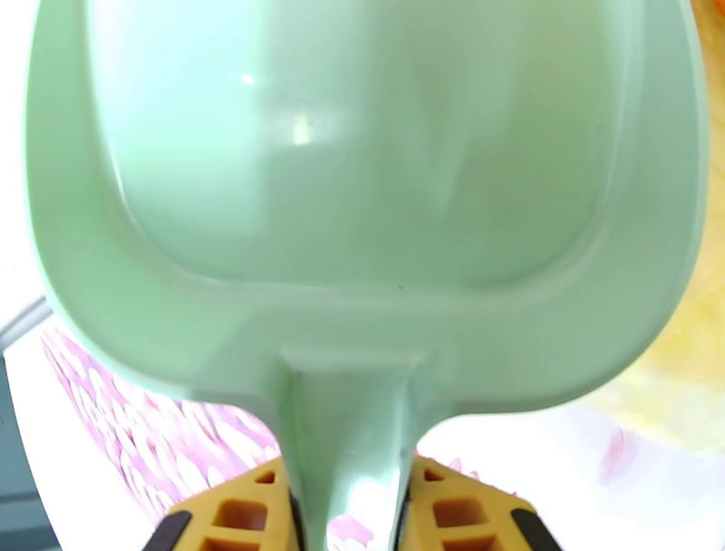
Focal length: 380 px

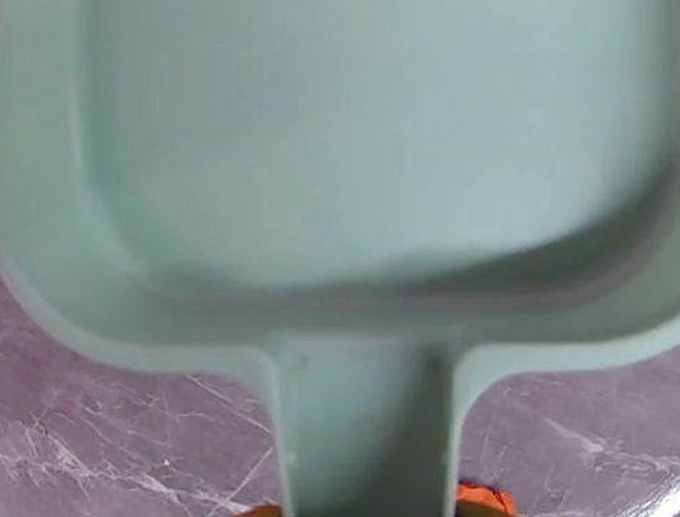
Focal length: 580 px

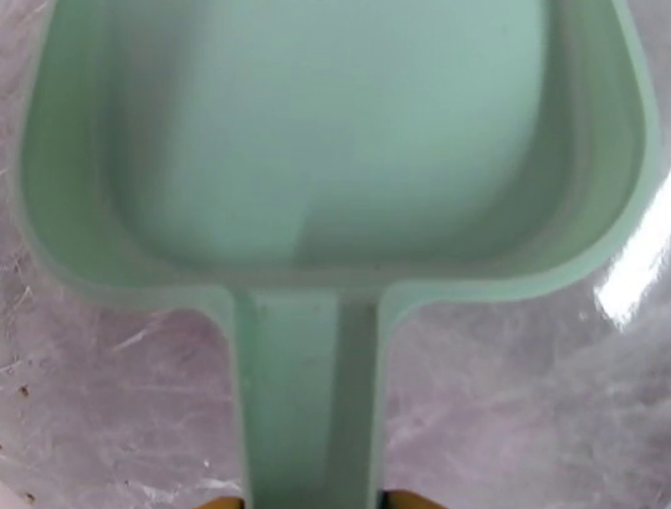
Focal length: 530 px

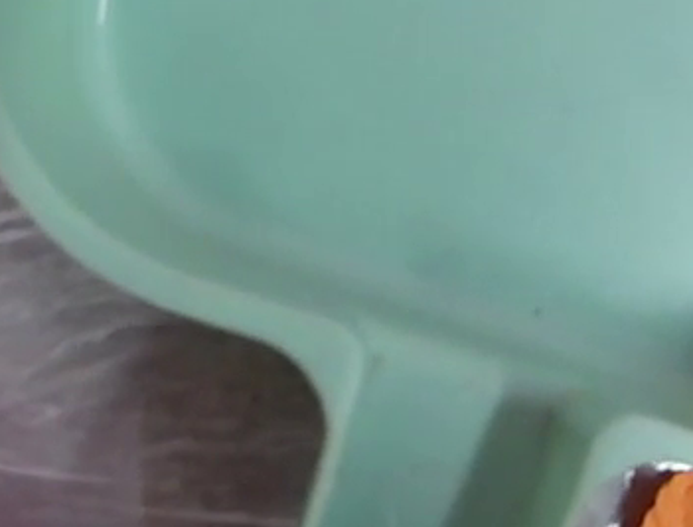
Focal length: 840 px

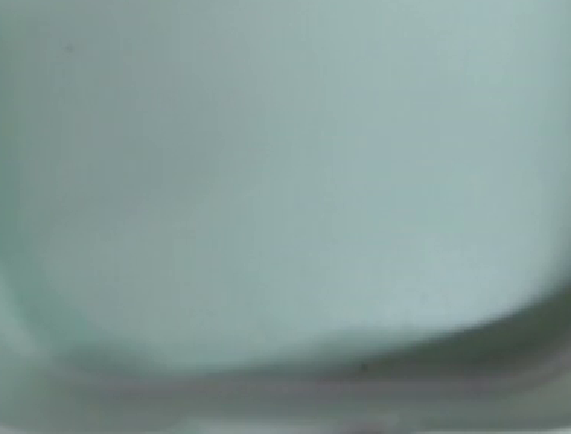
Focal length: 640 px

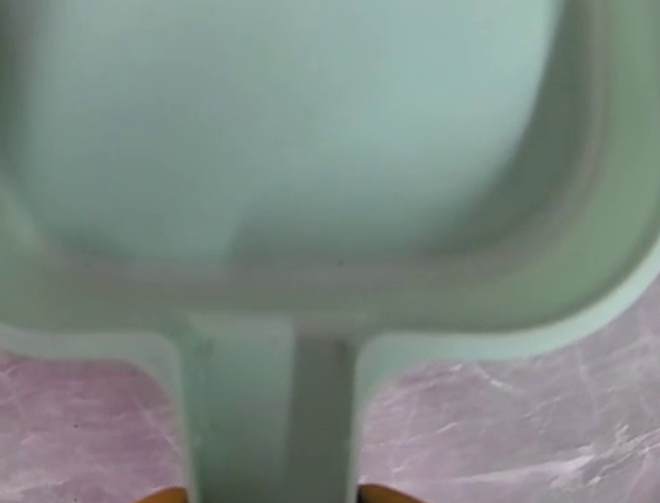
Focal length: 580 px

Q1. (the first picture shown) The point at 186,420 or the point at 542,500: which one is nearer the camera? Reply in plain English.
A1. That's the point at 542,500.

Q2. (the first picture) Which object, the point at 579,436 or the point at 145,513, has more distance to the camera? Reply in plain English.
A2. The more distant is the point at 145,513.

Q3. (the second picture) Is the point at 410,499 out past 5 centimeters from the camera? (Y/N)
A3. Y.

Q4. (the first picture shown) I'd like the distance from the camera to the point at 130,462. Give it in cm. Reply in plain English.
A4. Depth: 34.1 centimeters.

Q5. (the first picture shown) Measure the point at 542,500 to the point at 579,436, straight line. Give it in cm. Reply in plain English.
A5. Best guess: 6.9 centimeters.

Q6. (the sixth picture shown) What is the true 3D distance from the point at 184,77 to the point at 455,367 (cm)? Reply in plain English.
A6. Somewhere around 9.5 centimeters.

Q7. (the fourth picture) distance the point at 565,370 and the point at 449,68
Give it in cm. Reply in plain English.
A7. Close to 4.3 centimeters.

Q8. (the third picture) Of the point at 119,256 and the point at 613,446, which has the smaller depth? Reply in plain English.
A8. The nearer one is the point at 119,256.

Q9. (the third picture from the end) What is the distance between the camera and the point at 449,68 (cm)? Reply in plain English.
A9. I'd estimate 10.7 centimeters.

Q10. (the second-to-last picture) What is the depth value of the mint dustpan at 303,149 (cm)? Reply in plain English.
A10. Looks like 10.8 centimeters.

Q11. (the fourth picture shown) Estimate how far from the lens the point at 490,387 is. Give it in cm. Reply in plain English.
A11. Estimated at 7.7 centimeters.

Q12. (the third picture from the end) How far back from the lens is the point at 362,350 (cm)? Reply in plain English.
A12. 7.6 centimeters, roughly.

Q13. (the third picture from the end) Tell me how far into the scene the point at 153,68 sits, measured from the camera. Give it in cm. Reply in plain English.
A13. The camera is 10.9 centimeters from the point at 153,68.

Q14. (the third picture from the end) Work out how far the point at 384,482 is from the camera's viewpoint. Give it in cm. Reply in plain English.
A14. 7.7 centimeters, roughly.

